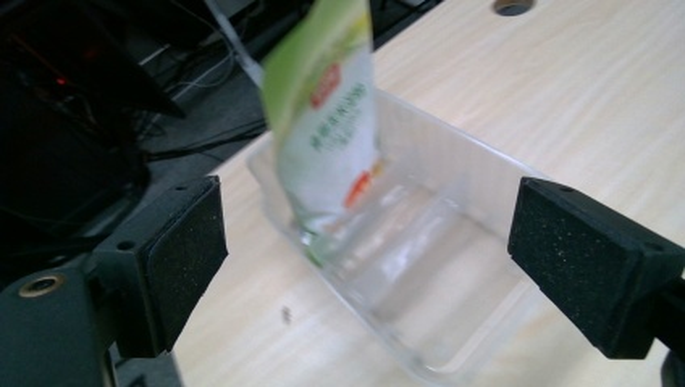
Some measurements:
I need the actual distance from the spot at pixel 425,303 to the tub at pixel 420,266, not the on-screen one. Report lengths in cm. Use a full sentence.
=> A string stretched from the spot at pixel 425,303 to the tub at pixel 420,266 would measure 3.2 centimeters.
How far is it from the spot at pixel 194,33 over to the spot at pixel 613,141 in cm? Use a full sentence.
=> The spot at pixel 194,33 and the spot at pixel 613,141 sit about 196.4 centimeters from each other.
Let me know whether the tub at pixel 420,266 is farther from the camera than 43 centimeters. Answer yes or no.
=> No.
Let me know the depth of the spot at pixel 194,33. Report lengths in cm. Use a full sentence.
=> The photo places the spot at pixel 194,33 at a depth of 180.2 centimeters.
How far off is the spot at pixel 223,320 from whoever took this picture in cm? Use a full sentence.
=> The spot at pixel 223,320 is at a depth of 33.5 centimeters.
